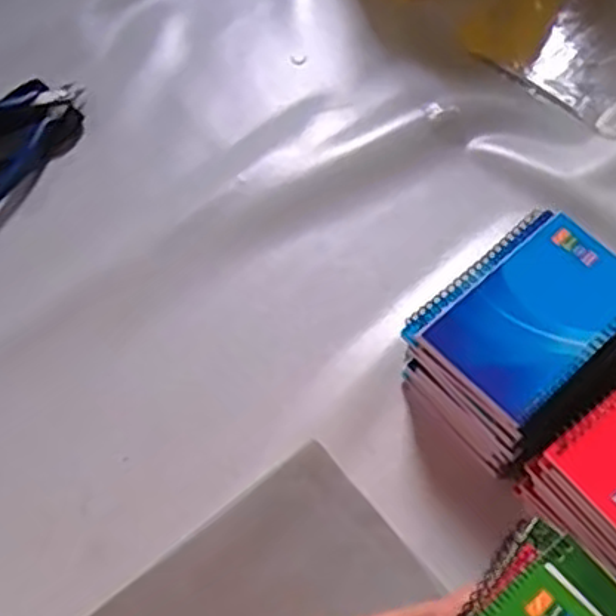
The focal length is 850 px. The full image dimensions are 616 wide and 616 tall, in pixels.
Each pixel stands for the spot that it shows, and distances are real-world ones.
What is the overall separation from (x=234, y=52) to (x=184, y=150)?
0.339ft

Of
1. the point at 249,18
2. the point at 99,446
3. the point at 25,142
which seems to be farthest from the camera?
the point at 249,18

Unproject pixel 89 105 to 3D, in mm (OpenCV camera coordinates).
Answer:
(-170, -159, 688)

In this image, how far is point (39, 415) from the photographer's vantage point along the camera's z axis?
58.6cm

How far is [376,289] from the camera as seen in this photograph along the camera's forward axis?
0.60 m

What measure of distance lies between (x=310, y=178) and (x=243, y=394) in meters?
0.18

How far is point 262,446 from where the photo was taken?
1.810ft

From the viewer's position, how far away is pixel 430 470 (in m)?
0.55

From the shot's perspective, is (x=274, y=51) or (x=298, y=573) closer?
(x=298, y=573)

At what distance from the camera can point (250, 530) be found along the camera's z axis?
1.741 ft

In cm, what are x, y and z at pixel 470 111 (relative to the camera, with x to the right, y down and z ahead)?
(12.7, -15.4, 66.0)

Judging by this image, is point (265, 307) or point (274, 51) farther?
point (274, 51)

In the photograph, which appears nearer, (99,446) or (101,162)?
(99,446)

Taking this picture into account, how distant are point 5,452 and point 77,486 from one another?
5.9cm

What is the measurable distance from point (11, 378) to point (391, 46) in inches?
15.49

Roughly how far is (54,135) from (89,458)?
25.9cm

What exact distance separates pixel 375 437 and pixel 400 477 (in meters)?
0.03

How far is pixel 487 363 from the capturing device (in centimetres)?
49.6

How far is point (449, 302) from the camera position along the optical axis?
536 mm

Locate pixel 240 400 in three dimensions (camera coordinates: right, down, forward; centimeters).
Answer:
(-4.4, 6.1, 56.8)

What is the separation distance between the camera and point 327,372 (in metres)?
0.57

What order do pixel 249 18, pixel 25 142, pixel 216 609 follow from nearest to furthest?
pixel 216 609 → pixel 25 142 → pixel 249 18

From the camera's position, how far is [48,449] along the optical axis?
57.2cm
